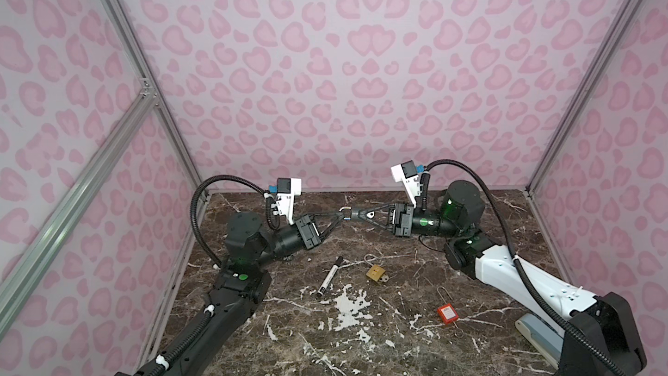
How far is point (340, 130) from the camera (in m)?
1.083
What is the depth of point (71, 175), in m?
0.708
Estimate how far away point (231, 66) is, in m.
0.930
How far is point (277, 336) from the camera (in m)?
0.898
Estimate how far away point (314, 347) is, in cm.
88.0
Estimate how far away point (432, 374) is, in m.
0.835
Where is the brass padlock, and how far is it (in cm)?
(376, 272), 100.1 cm
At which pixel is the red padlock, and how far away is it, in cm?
(447, 313), 91.9 cm
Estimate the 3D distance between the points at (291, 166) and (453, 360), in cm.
77.5
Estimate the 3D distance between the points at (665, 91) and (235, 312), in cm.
99.3
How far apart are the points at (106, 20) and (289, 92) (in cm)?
44.4
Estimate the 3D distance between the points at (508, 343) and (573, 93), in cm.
72.4
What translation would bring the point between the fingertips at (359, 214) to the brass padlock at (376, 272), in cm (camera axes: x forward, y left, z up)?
30.4, -5.8, -16.4
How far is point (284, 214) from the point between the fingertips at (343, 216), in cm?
11.7
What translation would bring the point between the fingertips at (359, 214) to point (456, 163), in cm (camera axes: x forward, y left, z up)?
1.7, -20.2, 10.5
